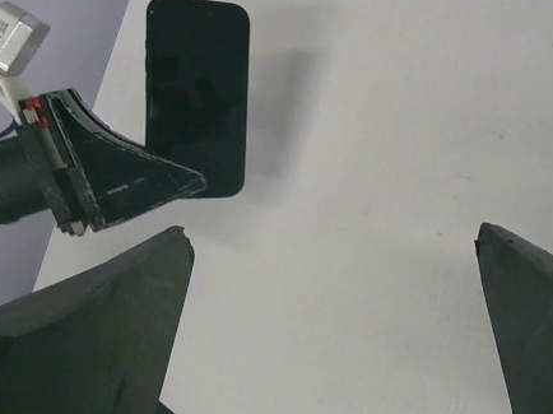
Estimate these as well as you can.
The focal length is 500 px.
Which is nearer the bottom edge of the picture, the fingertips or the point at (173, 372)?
the point at (173, 372)
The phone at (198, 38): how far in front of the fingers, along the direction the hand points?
around 237 mm
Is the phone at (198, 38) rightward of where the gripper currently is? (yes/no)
no
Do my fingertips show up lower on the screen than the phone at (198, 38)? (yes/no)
yes
